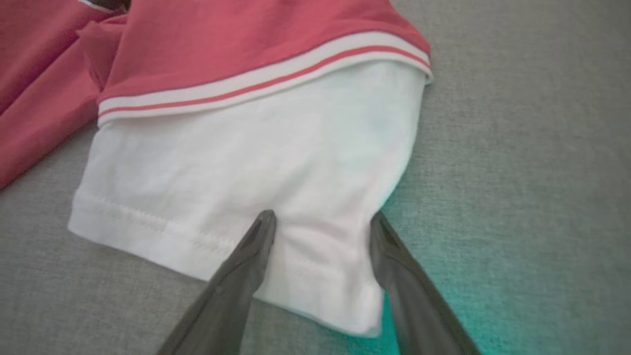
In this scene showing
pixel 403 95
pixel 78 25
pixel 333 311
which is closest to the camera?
pixel 333 311

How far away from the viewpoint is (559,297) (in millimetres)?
84

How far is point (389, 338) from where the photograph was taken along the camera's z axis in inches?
3.35

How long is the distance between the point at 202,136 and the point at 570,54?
0.204 meters

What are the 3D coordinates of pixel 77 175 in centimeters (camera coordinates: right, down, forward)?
(-12.1, -1.1, 11.9)

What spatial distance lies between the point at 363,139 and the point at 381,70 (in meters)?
0.034

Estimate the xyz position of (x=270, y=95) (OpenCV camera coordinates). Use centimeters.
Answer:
(-2.2, -4.9, 11.8)

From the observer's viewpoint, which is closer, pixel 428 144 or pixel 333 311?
pixel 333 311

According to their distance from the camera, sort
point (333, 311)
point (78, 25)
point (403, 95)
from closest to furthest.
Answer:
point (333, 311)
point (403, 95)
point (78, 25)

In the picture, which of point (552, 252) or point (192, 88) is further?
point (192, 88)

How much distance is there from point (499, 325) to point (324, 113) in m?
0.107

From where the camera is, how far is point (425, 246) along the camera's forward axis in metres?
0.094

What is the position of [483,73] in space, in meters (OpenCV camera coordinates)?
(0.088, -0.065, 0.125)

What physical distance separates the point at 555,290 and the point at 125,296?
164 millimetres

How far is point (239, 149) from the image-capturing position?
11.1cm

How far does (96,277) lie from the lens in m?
0.099

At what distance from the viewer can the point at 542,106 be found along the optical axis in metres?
0.114

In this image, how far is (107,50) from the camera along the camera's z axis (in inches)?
4.61

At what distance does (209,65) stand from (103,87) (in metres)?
0.055

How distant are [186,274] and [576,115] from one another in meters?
0.190

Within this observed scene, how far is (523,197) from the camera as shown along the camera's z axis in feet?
0.319

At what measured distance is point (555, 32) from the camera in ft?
0.450
